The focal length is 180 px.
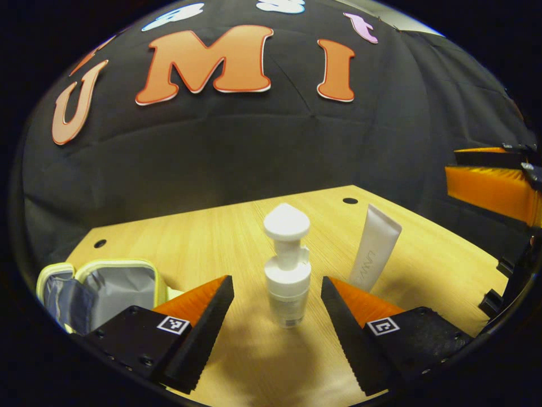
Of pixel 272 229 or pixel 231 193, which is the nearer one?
pixel 272 229

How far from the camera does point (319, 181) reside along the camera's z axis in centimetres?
68.4

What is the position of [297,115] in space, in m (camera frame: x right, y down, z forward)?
(0.082, -0.318, 0.510)

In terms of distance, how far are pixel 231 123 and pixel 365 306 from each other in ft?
1.783

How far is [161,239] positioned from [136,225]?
185mm

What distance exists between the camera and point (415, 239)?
1.090ft

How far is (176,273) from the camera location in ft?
1.013

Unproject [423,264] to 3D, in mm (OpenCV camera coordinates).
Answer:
(314, 142, 255)

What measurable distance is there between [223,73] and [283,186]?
1.563 ft

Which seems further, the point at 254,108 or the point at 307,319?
the point at 254,108

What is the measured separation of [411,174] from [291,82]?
560 mm

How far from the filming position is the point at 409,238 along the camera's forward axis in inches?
13.41

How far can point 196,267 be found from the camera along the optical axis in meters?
0.328

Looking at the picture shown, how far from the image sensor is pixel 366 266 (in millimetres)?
180

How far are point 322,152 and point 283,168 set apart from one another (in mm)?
162

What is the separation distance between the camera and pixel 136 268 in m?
0.234

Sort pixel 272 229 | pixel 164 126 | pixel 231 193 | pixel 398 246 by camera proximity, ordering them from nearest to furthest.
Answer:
pixel 272 229
pixel 398 246
pixel 164 126
pixel 231 193

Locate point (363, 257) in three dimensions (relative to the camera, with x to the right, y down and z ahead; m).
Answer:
(0.109, 0.072, 0.186)

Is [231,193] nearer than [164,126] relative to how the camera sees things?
No

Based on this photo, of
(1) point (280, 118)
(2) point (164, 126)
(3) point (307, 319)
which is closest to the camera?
(3) point (307, 319)

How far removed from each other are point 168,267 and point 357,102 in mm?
836

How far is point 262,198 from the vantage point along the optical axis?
651 millimetres

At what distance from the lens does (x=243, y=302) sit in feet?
0.804
